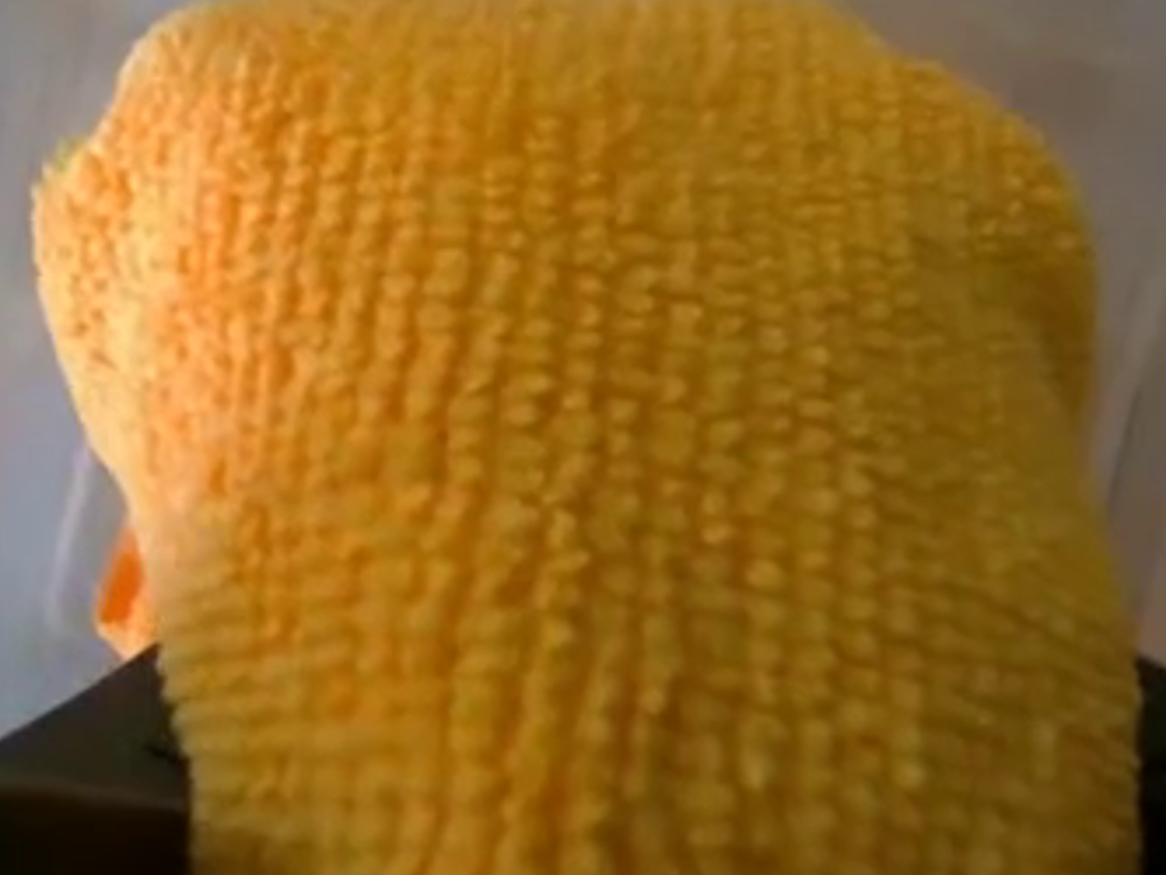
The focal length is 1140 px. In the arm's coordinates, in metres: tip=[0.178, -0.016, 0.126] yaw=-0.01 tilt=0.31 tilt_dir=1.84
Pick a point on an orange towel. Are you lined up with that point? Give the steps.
Orange towel: at (611, 418)
Going straight down, the gripper lands at: (618, 412)
Gap right in the image ≈ 0.000 m
Gap up in the image ≈ 0.018 m
Image right, in the arm's axes = (cos(yaw), sin(yaw)) = (cos(-0.01), sin(-0.01)) = (1.000, -0.010)
Image up, in the arm's axes = (-sin(yaw), cos(yaw)) = (0.010, 1.000)
Move = gap right · image right + gap up · image up = 0.000 · (1.000, -0.010) + 0.018 · (0.010, 1.000) = (0.000, 0.018) m
Goal = tip + move = (0.178, -0.016) + (0.000, 0.018) = (0.178, 0.002) m
Length of the move = √(0.000² + 0.018²) = 0.018 m
Lined up (within 0.02 m)? 0.018 < 0.02, so yes
